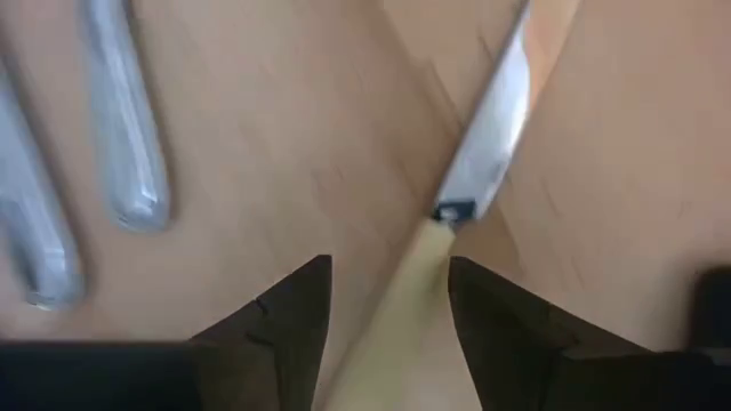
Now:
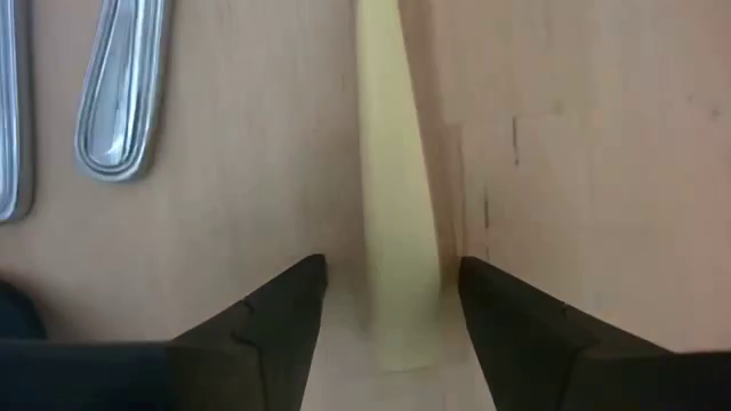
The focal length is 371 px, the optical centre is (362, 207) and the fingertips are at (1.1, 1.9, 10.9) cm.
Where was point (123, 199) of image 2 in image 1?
[163, 241]
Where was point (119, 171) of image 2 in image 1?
[153, 221]
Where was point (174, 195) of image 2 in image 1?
[204, 223]
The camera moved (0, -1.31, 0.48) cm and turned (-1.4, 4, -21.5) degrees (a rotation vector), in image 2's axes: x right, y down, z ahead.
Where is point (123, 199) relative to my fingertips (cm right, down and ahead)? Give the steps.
In image 1: (163, 241)
Lens distortion: small
With the camera's turn undone = (163, 241) rotated by (1.4, -4, 21.5) degrees = (132, 150)
Disparity in y = 150 - 199 = -49 px
Pixels from centre = 150 - 207 = -57 px
Depth = (focal length * move down - pixels from centre * move ahead) / disparity = (371 * (-1.31) - (-57) * 0.48) / (-49) = (-486.01 - (-27.36)) / (-49) = -458.65 / (-49) = 9.4 cm
Right of the camera = (x - centre x) * depth / focal length = (123 - 362) * 9.4 / 371 = -6.1 cm
Down from the camera = (y - centre y) * depth / focal length = (199 - 207) * 9.4 / 371 = -0.2 cm
From the fingertips = (right, down, depth) - fingertips = (-6.1, -0.2, 9.4) - (1.1, 1.9, 10.9) = (-7.2, -2.1, -1.5) cm
Between the fingers? no
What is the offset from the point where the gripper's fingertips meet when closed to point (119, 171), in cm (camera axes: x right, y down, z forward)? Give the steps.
In image 1: (153, 221)
Lens distortion: small
With the camera's turn undone = (153, 221) rotated by (1.4, -4, 21.5) degrees = (129, 127)
Disparity in y = 127 - 171 = -44 px
Pixels from centre = 127 - 207 = -80 px
Depth = (focal length * move down - pixels from centre * move ahead) / disparity = (371 * (-1.31) - (-80) * 0.48) / (-44) = (-486.01 - (-38.4)) / (-44) = -447.61 / (-44) = 10.2 cm
Right of the camera = (x - centre x) * depth / focal length = (119 - 362) * 10.2 / 371 = -6.7 cm
Down from the camera = (y - centre y) * depth / focal length = (171 - 207) * 10.2 / 371 = -1.0 cm
From the fingertips = (right, down, depth) - fingertips = (-6.7, -1.0, 10.2) - (1.1, 1.9, 10.9) = (-7.8, -2.9, -0.7) cm
Between the fingers? no
